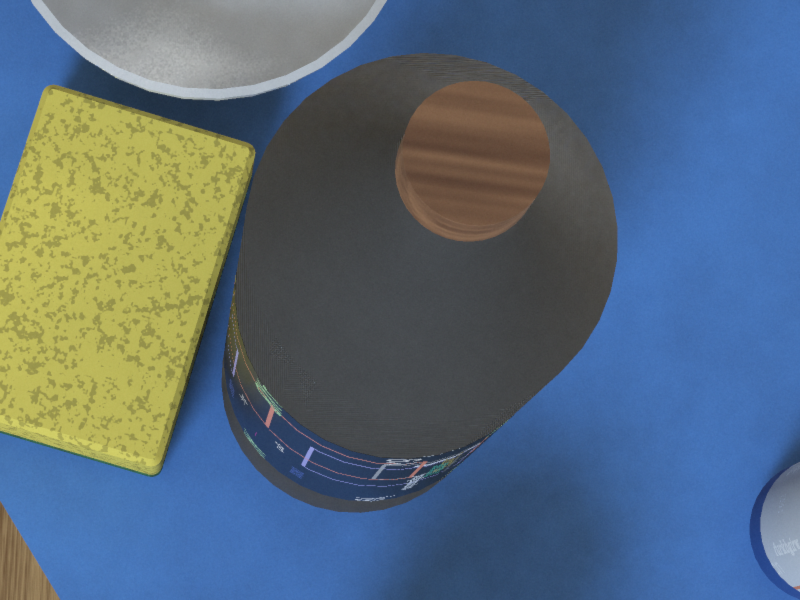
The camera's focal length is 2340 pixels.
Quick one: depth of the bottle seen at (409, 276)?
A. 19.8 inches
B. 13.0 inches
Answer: A
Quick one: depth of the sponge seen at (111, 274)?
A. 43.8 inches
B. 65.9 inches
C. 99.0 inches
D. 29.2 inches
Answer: D
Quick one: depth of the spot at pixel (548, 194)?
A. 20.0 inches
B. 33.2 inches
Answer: A
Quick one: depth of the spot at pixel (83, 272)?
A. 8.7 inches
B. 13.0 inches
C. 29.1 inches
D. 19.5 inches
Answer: C
